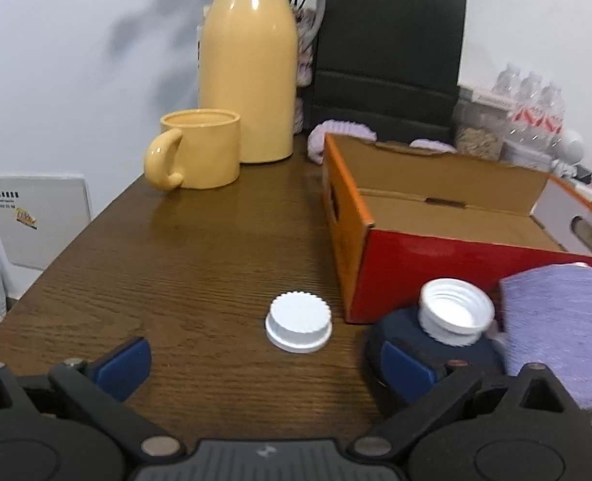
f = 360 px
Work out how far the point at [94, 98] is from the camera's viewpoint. Approximately 0.706 meters.
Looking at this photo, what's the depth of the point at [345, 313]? Approximately 0.237 meters.
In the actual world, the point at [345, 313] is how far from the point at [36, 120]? Approximately 0.940 meters.
